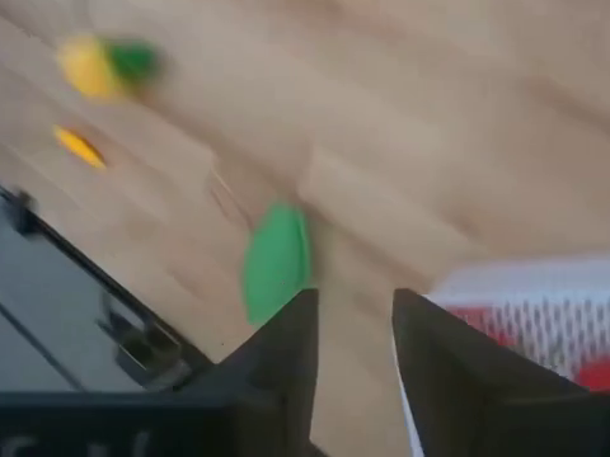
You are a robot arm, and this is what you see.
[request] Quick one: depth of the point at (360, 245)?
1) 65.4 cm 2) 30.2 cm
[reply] 2
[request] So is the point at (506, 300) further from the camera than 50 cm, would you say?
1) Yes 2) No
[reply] 2
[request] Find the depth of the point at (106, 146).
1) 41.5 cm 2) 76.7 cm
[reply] 1
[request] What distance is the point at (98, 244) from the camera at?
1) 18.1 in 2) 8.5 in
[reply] 1
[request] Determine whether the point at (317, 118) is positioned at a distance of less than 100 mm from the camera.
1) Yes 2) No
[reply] 2
